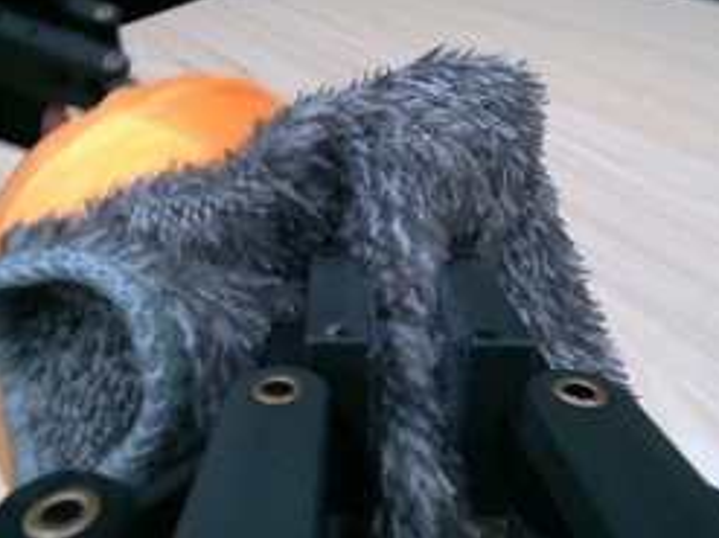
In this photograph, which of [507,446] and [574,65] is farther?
[574,65]

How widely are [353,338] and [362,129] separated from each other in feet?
0.130

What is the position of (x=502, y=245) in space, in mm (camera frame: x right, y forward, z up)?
(24, 107, 4)

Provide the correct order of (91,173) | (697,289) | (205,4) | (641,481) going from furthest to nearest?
1. (205,4)
2. (697,289)
3. (91,173)
4. (641,481)

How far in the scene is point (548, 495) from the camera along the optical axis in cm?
6.5

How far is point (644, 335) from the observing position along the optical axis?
0.253 metres

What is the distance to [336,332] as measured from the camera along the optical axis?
77 millimetres

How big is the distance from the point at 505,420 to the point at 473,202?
3.7 centimetres

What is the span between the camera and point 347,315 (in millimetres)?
80

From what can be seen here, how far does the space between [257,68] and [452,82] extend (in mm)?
381

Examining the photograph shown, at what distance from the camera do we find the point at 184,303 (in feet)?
0.272

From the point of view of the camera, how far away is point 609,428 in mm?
65

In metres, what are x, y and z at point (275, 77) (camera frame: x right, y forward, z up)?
(-0.061, 0.446, 0.138)

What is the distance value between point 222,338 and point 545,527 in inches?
1.76

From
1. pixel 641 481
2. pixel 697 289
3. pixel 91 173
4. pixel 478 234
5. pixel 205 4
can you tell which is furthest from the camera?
pixel 205 4

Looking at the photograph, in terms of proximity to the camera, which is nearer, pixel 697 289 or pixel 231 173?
pixel 231 173

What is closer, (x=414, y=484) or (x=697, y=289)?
(x=414, y=484)

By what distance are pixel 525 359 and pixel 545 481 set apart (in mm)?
15

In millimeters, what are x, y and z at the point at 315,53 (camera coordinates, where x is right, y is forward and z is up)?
(-33, 468, 162)

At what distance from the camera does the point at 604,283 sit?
0.275m

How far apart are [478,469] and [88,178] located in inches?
3.66

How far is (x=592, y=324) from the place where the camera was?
4.56 inches

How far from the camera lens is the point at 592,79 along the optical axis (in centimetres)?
40.8
